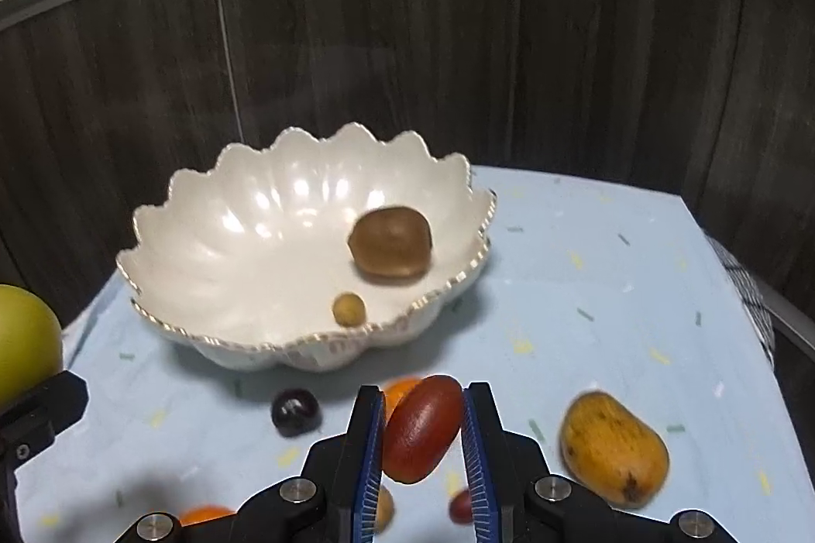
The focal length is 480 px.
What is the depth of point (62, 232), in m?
0.538
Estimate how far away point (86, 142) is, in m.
0.494
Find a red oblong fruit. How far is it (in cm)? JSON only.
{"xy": [423, 427], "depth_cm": 10.9}
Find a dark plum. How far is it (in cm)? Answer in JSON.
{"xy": [295, 410], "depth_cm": 26.1}
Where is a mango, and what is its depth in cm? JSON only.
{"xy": [613, 449], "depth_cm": 21.7}
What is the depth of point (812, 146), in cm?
32.7
